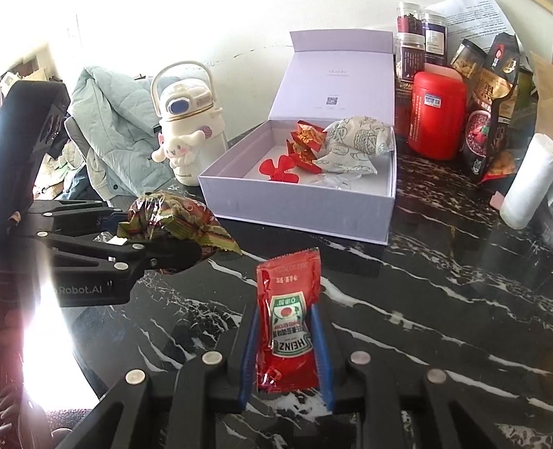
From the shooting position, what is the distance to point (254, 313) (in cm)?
10.3

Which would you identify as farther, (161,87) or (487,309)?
(161,87)

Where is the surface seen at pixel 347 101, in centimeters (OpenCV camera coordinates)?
(12.5, -22.2, 40.7)

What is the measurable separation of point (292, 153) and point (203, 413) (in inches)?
15.04

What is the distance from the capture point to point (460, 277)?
205 millimetres

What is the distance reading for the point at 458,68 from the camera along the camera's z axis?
0.35 metres

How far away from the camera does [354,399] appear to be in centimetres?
5.9

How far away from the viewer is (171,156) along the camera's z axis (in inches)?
13.18

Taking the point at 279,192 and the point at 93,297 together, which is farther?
the point at 279,192

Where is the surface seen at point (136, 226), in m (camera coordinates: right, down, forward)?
(-0.096, 0.000, 0.157)

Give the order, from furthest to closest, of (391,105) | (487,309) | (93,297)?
1. (391,105)
2. (487,309)
3. (93,297)

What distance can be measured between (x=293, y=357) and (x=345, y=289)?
125 mm

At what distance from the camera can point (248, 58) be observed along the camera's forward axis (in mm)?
713

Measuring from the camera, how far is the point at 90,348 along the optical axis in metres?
0.19

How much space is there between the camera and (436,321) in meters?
0.18

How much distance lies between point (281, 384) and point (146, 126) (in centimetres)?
89.3

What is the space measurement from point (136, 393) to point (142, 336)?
18.0cm

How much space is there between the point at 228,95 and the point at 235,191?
2.382ft

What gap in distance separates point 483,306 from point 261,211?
26.0cm

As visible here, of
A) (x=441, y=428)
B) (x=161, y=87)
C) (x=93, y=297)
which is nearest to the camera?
(x=441, y=428)

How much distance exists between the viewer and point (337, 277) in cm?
23.2

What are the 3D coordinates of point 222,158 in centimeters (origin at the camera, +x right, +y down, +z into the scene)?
(-7.3, -9.0, 33.5)

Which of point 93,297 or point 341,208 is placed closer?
point 93,297
